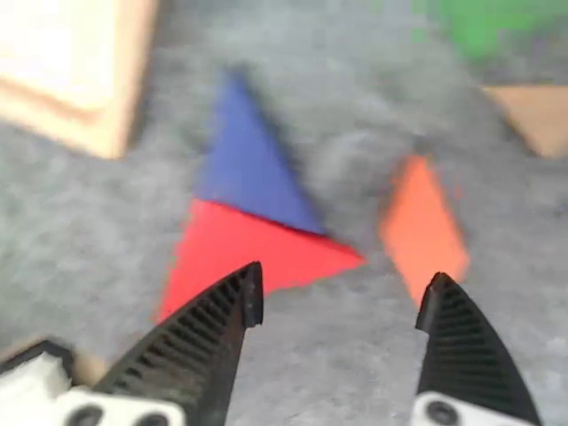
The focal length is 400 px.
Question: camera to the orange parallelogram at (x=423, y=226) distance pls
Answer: 167 millimetres.

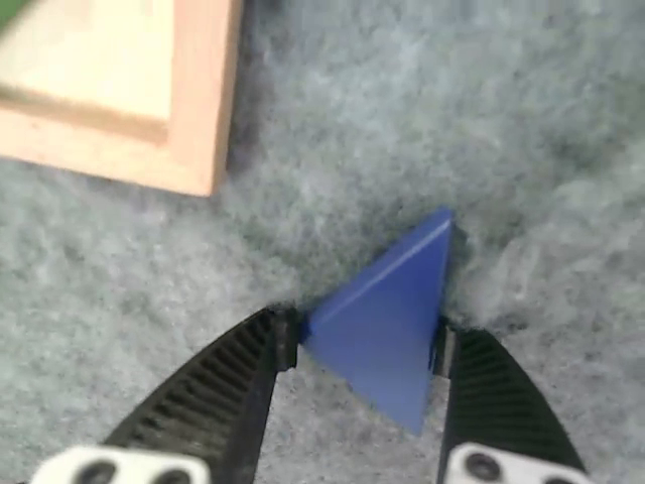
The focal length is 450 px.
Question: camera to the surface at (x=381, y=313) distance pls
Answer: 114 millimetres.

